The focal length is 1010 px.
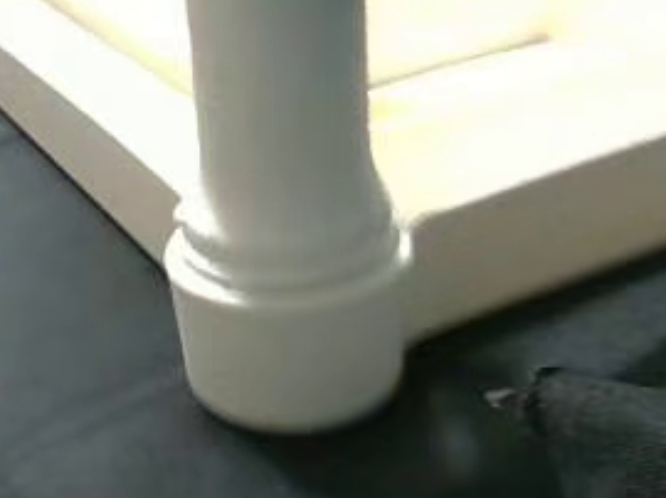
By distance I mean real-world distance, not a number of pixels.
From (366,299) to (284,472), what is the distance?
0.141ft

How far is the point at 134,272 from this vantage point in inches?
12.46

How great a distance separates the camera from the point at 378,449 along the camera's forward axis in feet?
0.763

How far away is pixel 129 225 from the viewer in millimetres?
332

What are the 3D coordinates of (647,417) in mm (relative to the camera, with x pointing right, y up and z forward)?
(26, -14, 91)

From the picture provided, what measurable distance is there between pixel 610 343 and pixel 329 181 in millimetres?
91

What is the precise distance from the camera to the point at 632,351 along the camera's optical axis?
0.853 ft

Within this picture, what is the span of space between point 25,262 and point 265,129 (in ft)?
0.483

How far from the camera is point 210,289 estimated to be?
228 millimetres

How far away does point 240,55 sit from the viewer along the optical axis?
0.658 feet

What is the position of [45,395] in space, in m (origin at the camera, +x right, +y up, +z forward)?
(-0.075, -0.038, 0.257)

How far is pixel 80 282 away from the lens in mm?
311

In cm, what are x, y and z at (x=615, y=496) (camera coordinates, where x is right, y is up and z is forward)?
(2.4, -2.2, 9.3)

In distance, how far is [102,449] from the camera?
0.236 m

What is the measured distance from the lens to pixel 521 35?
0.474 m

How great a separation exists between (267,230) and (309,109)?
1.12 inches

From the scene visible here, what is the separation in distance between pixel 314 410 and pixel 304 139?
65mm
